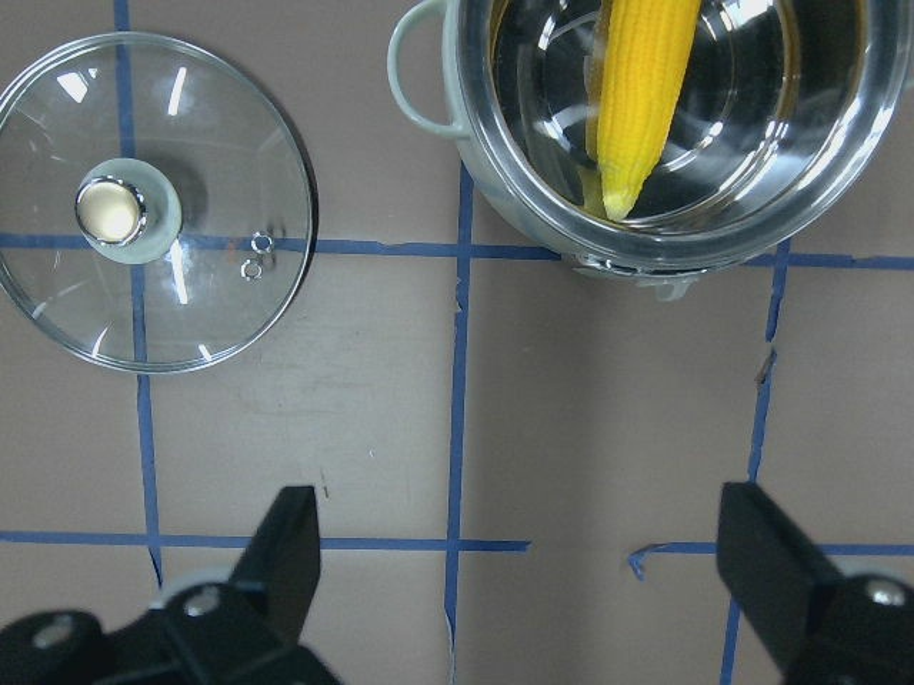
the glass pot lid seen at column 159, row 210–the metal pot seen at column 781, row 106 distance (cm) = 40
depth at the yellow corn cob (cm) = 38
